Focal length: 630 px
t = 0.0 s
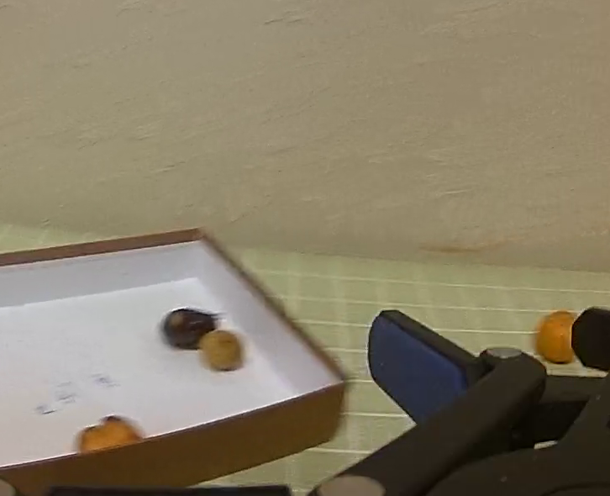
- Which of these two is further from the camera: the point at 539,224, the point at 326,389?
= point at 539,224
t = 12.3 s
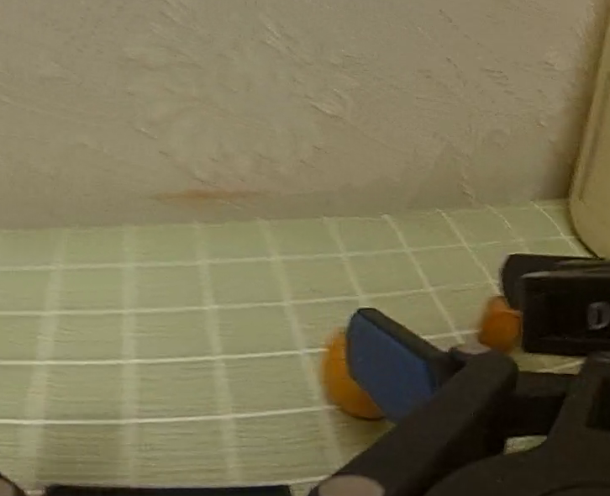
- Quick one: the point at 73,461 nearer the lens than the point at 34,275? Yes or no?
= Yes
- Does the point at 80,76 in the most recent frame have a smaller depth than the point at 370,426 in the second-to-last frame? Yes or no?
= Yes
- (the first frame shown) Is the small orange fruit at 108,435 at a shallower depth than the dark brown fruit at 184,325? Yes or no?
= Yes
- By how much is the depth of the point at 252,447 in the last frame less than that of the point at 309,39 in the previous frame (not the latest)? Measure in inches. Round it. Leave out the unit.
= 12
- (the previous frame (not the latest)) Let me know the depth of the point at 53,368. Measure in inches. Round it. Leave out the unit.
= 15
